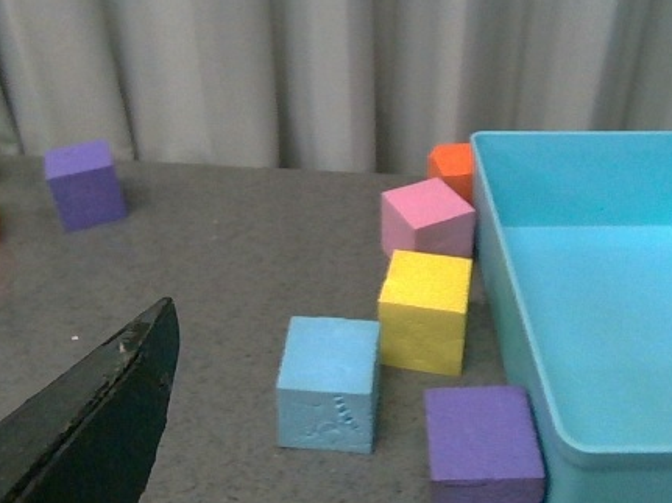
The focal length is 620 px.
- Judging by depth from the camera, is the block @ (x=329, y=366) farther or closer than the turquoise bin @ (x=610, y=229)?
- closer
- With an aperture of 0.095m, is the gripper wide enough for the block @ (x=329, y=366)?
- yes
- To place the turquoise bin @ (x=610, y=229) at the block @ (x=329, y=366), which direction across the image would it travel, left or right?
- left
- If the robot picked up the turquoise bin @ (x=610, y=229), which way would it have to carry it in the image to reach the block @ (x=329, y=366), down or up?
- down
